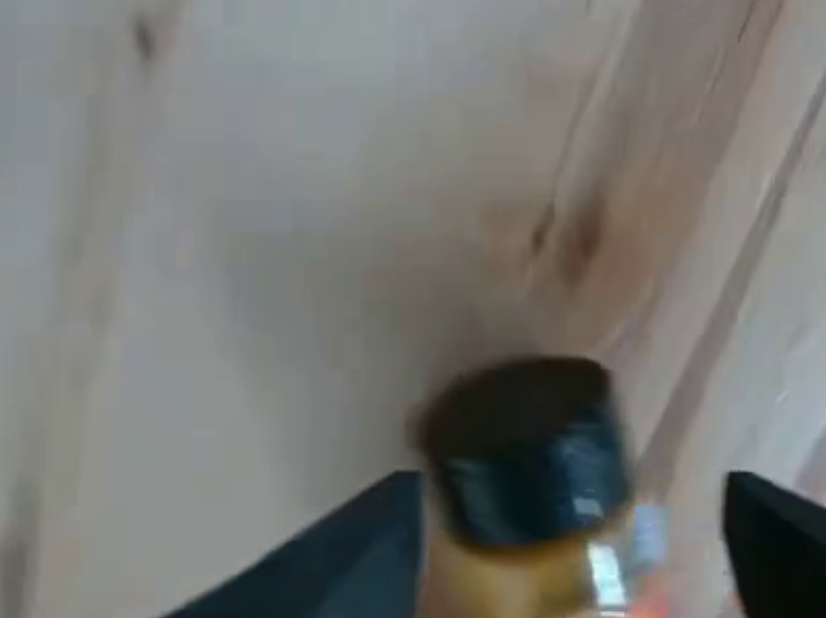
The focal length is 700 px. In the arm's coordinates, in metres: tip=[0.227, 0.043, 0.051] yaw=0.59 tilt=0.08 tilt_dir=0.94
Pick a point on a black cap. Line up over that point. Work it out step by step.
Black cap: at (524, 451)
Where the gripper would land: (568, 471)
Error right in the image ≈ -0.007 m
Error up in the image ≈ 0.004 m
Image right, in the arm's axes = (cos(yaw), sin(yaw)) = (cos(0.59), sin(0.59)) = (0.831, 0.556)
Image up, in the arm's axes = (-sin(yaw), cos(yaw)) = (-0.556, 0.831)
Move = error right * image right + error up * image up = -0.007 * (0.831, 0.556) + 0.004 * (-0.556, 0.831) = (-0.008, -0.001) m
Goal = tip + move = (0.227, 0.043) + (-0.008, -0.001) = (0.219, 0.042) m
Length of the move = sqrt((-0.008)^2 + (-0.001)^2) = 0.008 m
Lined up already (within 0.02 m)? 0.008 < 0.02, so yes
